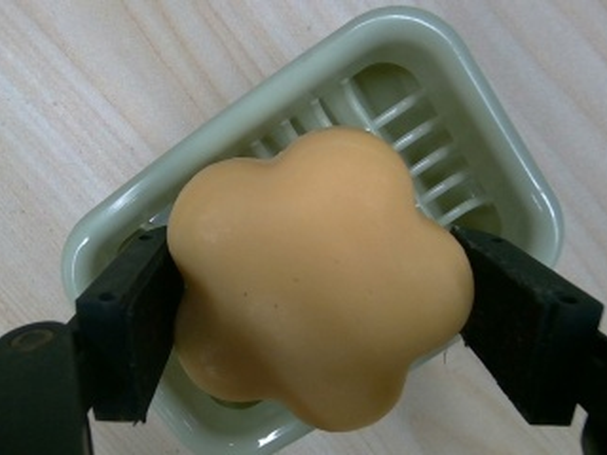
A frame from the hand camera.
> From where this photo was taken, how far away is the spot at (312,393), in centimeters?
7.3
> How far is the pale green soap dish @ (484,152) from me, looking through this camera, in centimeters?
11.3
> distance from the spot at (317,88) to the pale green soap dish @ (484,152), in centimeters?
4.8
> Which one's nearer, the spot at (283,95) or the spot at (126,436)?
spot at (283,95)
